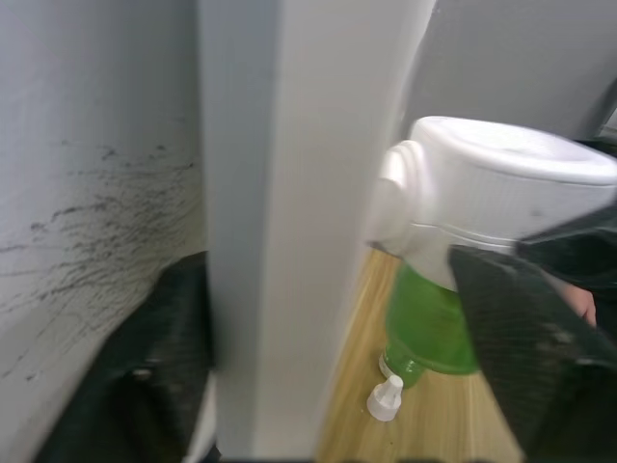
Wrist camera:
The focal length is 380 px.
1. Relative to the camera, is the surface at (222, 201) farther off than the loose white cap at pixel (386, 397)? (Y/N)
N.
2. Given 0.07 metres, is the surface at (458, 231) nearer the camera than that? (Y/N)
N.
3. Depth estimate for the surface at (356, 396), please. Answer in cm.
36.5 centimetres from the camera.
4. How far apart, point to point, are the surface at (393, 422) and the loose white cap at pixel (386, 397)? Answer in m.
It comes to 0.026 metres.
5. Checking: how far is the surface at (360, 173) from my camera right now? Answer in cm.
About 6.3 centimetres.
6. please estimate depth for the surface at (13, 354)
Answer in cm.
Estimated at 7.6 centimetres.
